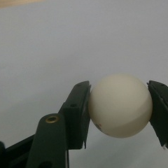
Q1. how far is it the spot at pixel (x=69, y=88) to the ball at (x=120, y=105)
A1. Approximately 5.3 in.

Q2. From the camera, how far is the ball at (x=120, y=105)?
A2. Approximately 2.7 in.

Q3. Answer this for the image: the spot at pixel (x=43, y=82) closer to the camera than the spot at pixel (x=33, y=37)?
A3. Yep.

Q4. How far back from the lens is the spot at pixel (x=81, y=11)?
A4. Approximately 11.3 in.

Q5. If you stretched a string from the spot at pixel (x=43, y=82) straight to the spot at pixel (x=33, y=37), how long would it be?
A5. Approximately 3.4 in.

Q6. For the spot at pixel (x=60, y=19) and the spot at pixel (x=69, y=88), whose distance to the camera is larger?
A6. The spot at pixel (x=60, y=19).

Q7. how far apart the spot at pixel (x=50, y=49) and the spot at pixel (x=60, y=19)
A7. Approximately 2.9 in.

